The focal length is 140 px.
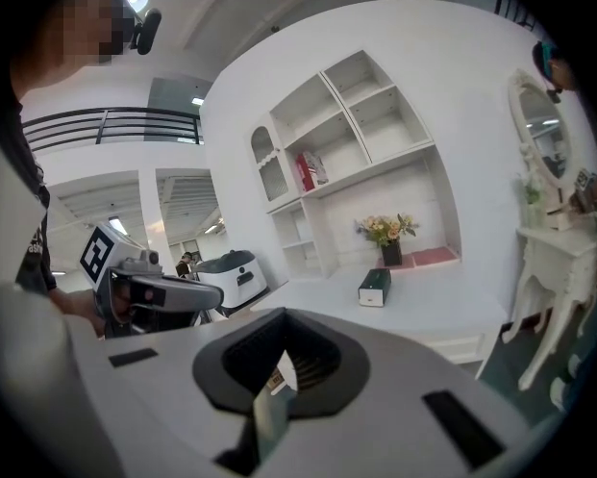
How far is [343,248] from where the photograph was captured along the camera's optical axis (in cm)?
100.6

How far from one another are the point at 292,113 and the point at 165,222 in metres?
4.18

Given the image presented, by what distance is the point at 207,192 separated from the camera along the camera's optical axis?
2.68m

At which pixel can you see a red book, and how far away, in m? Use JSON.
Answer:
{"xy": [306, 173], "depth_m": 0.847}

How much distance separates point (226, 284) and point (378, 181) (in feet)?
4.13

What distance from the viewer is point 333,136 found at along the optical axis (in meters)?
0.79

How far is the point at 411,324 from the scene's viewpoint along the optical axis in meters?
0.32

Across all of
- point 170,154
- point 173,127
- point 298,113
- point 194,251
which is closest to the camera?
point 298,113

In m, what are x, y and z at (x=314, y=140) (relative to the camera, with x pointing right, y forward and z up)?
(0.107, 0.800, 0.606)

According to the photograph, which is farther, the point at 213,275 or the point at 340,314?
the point at 213,275

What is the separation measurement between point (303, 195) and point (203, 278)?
99.0 centimetres

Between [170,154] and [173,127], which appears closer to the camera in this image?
[170,154]

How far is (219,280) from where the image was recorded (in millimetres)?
989

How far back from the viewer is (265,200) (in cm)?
96.3

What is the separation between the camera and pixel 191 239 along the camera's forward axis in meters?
5.64

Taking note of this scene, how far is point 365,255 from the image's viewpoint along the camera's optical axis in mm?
909

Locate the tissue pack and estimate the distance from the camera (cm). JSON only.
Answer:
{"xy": [375, 288], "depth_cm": 45.1}

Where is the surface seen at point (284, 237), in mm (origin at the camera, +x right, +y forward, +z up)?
(-104, 1033, 14)

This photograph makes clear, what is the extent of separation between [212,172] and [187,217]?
266.9 centimetres
